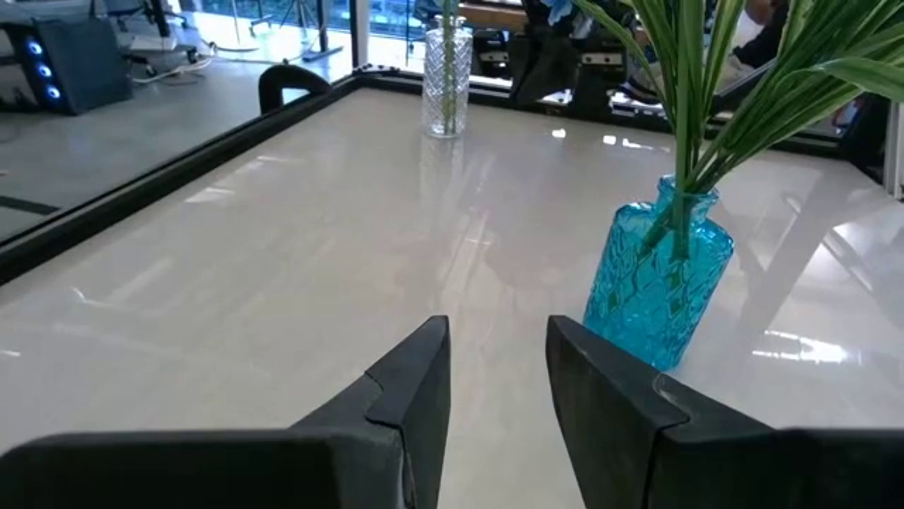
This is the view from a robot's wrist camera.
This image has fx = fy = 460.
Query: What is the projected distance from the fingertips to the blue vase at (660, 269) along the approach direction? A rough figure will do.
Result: 13 centimetres
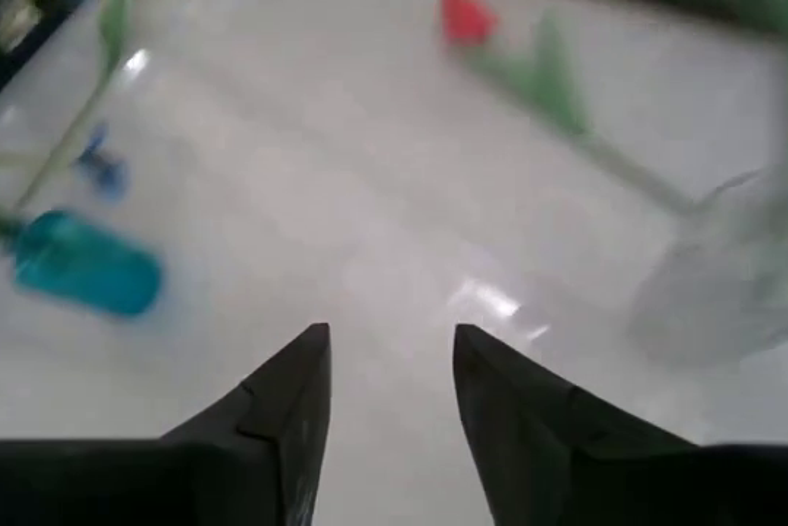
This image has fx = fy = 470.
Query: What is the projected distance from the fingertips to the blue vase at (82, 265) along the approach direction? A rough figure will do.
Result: 21 centimetres
